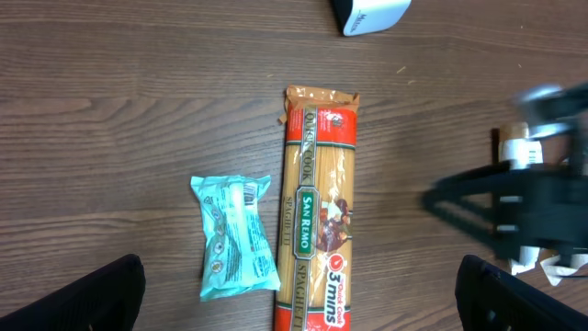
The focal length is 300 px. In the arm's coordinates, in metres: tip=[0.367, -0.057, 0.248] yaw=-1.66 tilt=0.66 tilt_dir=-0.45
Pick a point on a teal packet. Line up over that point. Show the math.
Teal packet: pixel (240, 265)
Spot straight below the gripper: (236, 231)
Offset right in the image ≈ 0.006 m
Offset up in the image ≈ -0.034 m
Image right, in the arm's axes = (cos(yaw), sin(yaw)) = (cos(-1.66), sin(-1.66)) = (-0.089, -0.996)
Image up, in the arm's axes = (-sin(yaw), cos(yaw)) = (0.996, -0.089)
Move = offset right × image right + offset up × image up = 0.006 × (-0.089, -0.996) + (-0.034) × (0.996, -0.089) = (-0.034, -0.003) m
New position = tip + move = (0.367, -0.057) + (-0.034, -0.003) = (0.333, -0.060) m
Length of the move = √((-0.034)² + (-0.003)²) = 0.034 m
Lined up before moving (within 0.02 m)? 0.034 ≥ 0.02, so no
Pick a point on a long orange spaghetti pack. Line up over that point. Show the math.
Long orange spaghetti pack: pixel (313, 298)
Spot straight below the gripper: (236, 231)
Offset right in the image ≈ 0.082 m
Offset up in the image ≈ -0.068 m
Image right, in the arm's axes = (cos(yaw), sin(yaw)) = (cos(-1.66), sin(-1.66)) = (-0.089, -0.996)
Image up, in the arm's axes = (-sin(yaw), cos(yaw)) = (0.996, -0.089)
Move = offset right × image right + offset up × image up = 0.082 × (-0.089, -0.996) + (-0.068) × (0.996, -0.089) = (-0.075, -0.076) m
New position = tip + move = (0.367, -0.057) + (-0.075, -0.076) = (0.292, -0.133) m
Length of the move = √((-0.075)² + (-0.076)²) = 0.107 m
Lined up before moving (within 0.02 m)? 0.107 ≥ 0.02, so no
